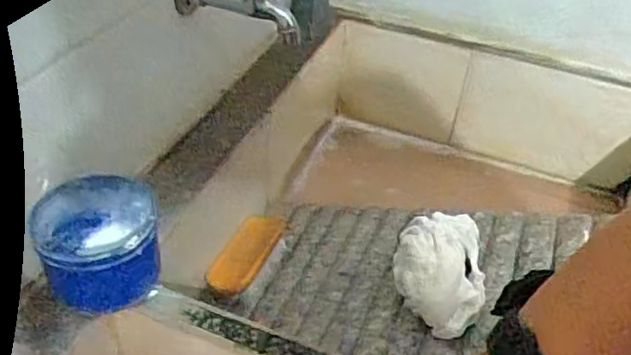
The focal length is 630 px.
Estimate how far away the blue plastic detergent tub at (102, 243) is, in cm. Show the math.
Edges: (94, 174), (94, 313)
True span parallel to the image plane ≈ 12.1 cm
Span in the image = 313 - 174 = 139 px
Depth = focal length × true span / span in the image = 630 × 12.1 / 139 = 54.8 cm
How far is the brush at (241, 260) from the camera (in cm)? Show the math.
Edges: (272, 216), (217, 293)
True span parallel to the image plane ≈ 11.5 cm
Span in the image = √((272 - 217)² + (293 - 216)²) = 95 px
Depth = focal length × true span / span in the image = 630 × 11.5 / 95 = 76.3 cm
